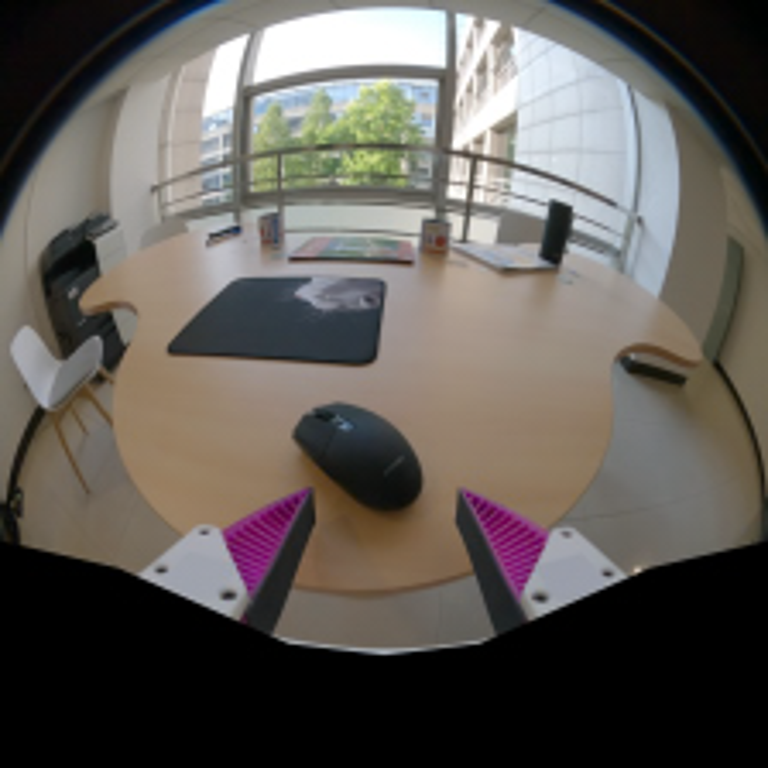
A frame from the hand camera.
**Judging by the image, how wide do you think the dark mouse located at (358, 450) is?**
About 0.054 m.

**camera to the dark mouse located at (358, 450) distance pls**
It's about 0.200 m away.

